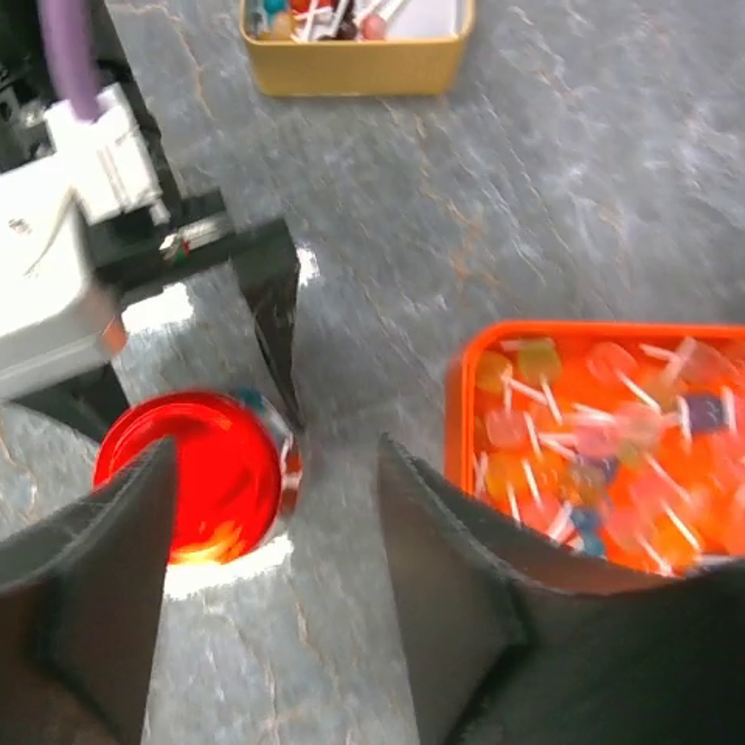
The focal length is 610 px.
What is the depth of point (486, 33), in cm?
33.8
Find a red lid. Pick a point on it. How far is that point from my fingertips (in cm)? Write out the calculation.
Where the fingertips would meet: at (278, 458), depth: about 14.9 cm
Red lid: at (228, 457), depth: about 20.3 cm
Forward = object depth - fingertip depth = 20.3 - 14.9 = 5.4 cm
Right of the fingertips: about -1.7 cm
Down from the fingertips: about 0.7 cm
Distance = sqrt(forward^2 + right^2 + down^2) = sqrt(5.4^2 + (-1.7)^2 + 0.7^2) = 5.7 cm
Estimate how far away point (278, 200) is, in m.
0.345
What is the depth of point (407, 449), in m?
0.329
